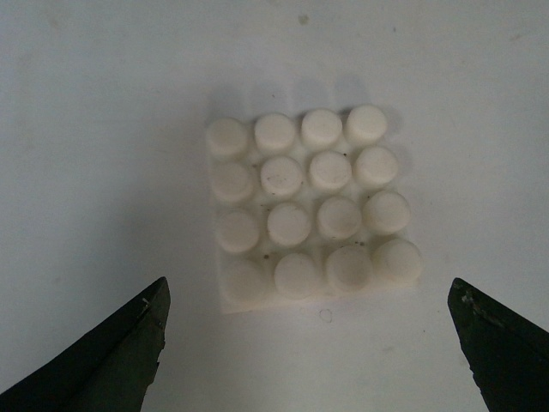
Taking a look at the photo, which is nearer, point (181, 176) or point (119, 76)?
point (181, 176)

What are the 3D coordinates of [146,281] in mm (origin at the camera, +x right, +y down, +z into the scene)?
(-79, 44, 210)

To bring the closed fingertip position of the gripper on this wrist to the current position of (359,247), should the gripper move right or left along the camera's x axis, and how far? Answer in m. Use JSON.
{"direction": "right", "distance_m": 0.044}

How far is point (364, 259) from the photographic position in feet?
0.662

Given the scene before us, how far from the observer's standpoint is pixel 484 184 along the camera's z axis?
236 mm

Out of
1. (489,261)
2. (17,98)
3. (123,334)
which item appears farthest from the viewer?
(17,98)

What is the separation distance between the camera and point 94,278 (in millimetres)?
210

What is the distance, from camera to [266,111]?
0.251m

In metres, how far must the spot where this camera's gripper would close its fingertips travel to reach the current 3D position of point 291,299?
0.099

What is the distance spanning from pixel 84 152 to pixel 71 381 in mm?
211

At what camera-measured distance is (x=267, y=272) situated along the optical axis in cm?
20.7

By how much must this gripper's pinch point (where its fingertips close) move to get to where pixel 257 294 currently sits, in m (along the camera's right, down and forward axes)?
(-0.018, 0.026, 0.096)

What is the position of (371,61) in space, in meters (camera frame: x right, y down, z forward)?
(0.076, -0.117, 0.268)

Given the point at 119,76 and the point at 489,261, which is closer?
the point at 489,261

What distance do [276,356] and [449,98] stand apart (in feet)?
0.735

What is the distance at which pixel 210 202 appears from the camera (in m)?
0.227

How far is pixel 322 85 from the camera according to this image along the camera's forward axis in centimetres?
25.9

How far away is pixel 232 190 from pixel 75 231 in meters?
0.104

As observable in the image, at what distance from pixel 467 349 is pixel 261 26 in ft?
0.886

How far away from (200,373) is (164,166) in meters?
0.133

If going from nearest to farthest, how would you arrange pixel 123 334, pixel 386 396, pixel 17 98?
pixel 123 334 < pixel 386 396 < pixel 17 98

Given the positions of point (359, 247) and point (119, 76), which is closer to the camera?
point (359, 247)

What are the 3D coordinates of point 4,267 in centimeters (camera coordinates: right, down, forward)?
(-16.8, 3.6, 21.0)

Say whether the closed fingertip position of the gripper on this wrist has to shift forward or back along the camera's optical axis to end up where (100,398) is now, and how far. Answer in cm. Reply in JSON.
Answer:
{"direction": "back", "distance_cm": 3.3}

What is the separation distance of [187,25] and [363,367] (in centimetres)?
28.0

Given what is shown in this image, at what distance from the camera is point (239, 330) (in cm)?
20.3

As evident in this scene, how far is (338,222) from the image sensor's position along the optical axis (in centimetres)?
21.3
